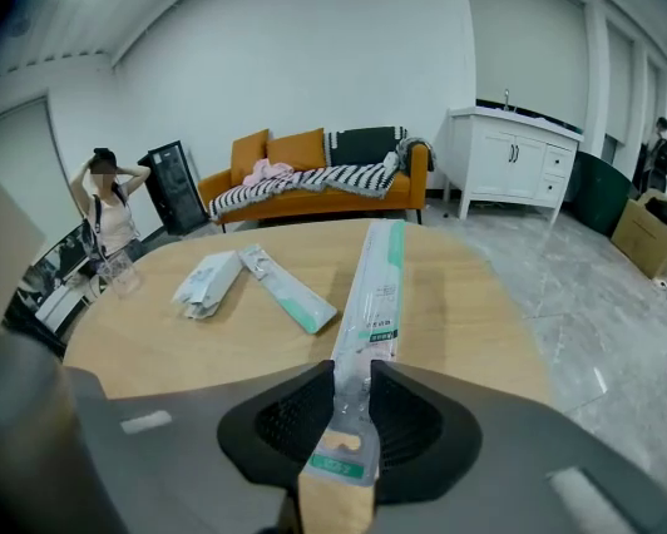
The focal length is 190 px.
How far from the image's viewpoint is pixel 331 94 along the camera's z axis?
4.137 feet

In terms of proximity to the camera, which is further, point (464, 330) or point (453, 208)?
point (453, 208)

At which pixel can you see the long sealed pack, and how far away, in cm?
(378,282), 14.2 cm

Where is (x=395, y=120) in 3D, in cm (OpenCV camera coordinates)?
(48.1, -119.7, 128.8)

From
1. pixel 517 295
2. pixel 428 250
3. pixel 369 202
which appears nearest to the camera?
pixel 428 250

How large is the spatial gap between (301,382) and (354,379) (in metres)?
0.04

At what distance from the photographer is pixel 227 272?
0.937 feet

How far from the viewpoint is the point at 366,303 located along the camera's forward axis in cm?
13.4

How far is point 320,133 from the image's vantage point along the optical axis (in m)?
1.40

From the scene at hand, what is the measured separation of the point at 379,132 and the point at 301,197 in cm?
86.9

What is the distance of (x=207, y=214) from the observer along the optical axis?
2206 millimetres

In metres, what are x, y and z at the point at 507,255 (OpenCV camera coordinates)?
(1.001, -0.073, 0.855)

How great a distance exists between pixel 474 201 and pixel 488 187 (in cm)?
35.8

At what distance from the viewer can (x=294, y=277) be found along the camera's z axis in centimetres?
28.4

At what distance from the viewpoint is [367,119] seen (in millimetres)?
1335

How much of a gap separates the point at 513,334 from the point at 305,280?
0.888 ft

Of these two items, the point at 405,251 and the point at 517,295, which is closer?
the point at 405,251

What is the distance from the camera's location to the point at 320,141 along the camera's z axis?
1.40 m
